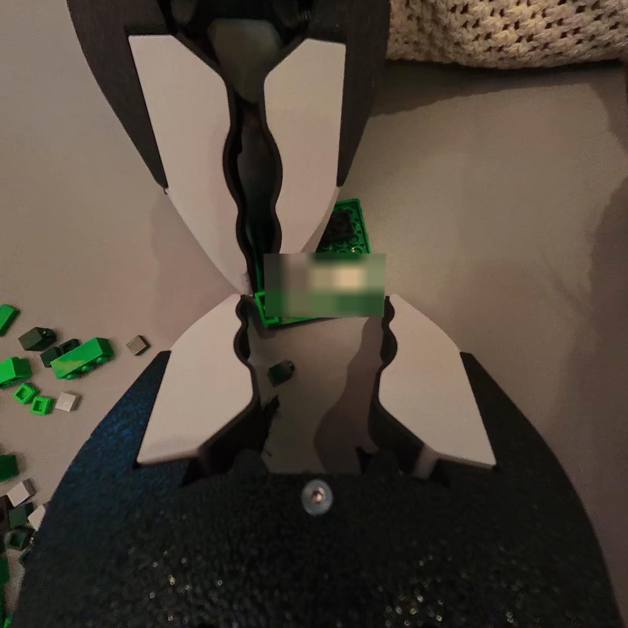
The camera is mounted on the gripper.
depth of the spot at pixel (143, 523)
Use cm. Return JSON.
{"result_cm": 4.6}
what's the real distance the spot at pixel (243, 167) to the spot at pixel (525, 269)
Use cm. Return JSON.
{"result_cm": 17.6}
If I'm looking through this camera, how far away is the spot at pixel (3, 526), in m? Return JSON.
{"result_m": 0.121}
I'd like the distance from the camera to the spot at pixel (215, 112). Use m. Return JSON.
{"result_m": 0.087}
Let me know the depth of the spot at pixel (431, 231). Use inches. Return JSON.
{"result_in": 6.0}
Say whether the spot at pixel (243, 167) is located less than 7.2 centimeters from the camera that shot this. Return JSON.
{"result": false}
